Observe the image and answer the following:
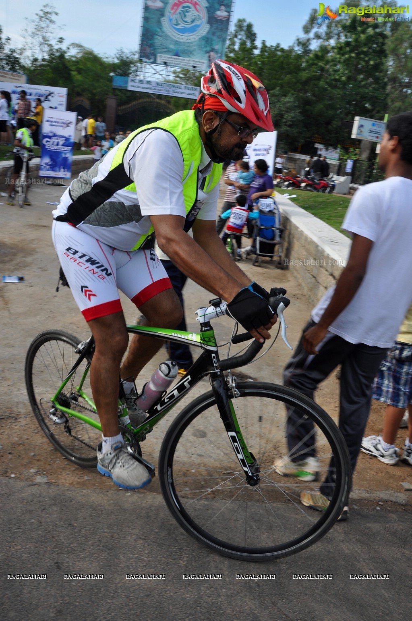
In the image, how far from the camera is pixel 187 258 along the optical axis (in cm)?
225

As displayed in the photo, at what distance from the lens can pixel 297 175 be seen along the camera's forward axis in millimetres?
31312

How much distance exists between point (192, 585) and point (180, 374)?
89.7 inches

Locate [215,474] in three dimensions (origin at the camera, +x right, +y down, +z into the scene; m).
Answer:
(0.05, 0.94, 3.02)

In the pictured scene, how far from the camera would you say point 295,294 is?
7.61 metres

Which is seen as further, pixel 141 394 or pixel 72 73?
pixel 72 73

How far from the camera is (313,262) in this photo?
719 cm

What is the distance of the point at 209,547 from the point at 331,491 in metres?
0.63

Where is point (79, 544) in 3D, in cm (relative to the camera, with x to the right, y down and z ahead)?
(-59, 109, 246)

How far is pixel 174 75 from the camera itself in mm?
39594

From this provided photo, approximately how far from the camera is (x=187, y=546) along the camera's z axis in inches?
100

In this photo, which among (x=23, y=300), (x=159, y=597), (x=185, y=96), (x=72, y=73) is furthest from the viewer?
(x=72, y=73)

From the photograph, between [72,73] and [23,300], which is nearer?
[23,300]

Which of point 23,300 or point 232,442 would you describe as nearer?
point 232,442

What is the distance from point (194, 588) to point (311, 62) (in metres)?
49.7

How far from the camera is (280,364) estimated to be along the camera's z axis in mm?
5086

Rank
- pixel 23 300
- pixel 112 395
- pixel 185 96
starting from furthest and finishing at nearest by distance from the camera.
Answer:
pixel 185 96
pixel 23 300
pixel 112 395

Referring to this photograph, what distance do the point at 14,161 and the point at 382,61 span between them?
45909 mm

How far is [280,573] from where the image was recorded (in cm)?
243

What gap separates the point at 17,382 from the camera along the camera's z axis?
4004 mm

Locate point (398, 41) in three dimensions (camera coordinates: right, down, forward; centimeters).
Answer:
(1704, -2373, 4669)

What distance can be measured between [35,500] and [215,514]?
938 mm

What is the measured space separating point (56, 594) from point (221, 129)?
212 cm
